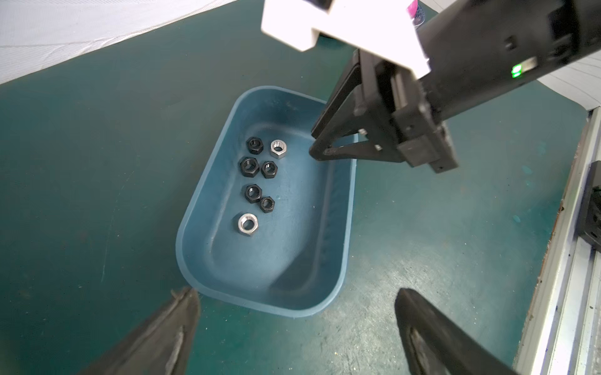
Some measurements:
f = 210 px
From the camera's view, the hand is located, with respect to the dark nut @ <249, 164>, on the right.
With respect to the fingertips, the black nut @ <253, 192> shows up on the left side of the frame.
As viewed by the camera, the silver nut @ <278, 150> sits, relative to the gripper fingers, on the left.
